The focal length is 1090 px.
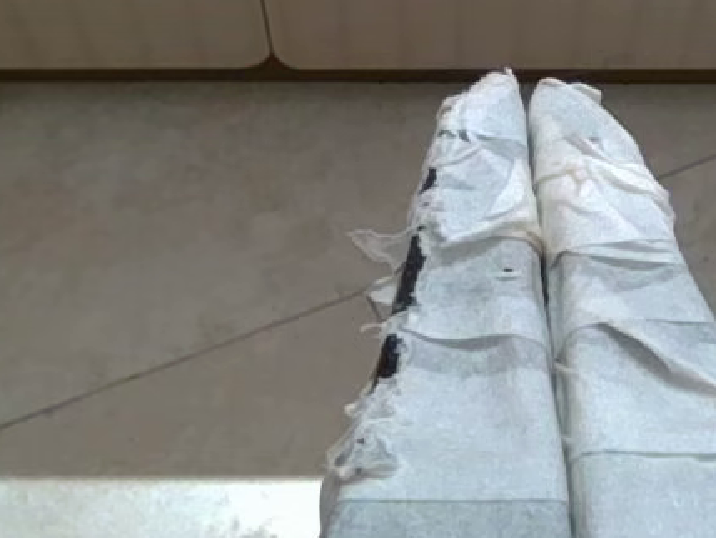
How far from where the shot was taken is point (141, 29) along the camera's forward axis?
2.892 feet

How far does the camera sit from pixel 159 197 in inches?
36.19

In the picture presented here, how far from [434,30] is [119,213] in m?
0.301

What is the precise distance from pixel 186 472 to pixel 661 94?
1.695 feet

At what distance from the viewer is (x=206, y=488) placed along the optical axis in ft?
2.584

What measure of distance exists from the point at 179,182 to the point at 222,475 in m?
0.263

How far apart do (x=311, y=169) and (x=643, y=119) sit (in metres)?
0.295

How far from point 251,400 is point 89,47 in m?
0.326

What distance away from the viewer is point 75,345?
0.852 m

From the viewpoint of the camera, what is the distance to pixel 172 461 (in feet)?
2.623

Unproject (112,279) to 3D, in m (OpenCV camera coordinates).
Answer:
(-0.193, 0.007, 0.881)

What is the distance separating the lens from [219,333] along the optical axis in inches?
33.49

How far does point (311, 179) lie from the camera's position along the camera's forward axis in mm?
921

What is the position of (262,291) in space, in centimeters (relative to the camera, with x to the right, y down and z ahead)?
(-7.4, 1.6, 86.8)

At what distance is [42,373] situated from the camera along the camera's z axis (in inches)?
33.15

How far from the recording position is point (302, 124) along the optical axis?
0.951 m

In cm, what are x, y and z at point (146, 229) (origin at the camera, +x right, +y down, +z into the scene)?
(-17.2, -3.4, 90.4)
